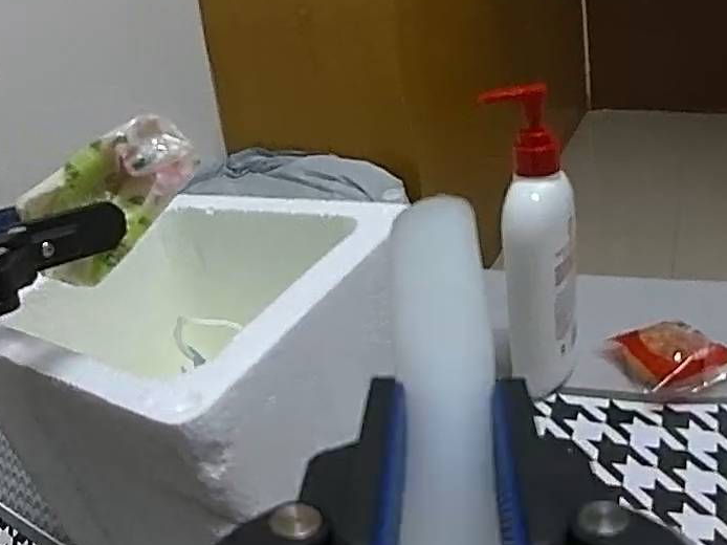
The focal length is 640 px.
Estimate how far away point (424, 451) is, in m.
0.111
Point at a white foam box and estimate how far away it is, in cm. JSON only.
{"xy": [145, 447], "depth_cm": 19.1}
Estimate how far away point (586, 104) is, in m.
3.800
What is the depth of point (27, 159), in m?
1.133
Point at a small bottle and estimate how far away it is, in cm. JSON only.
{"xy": [541, 192], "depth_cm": 37.2}
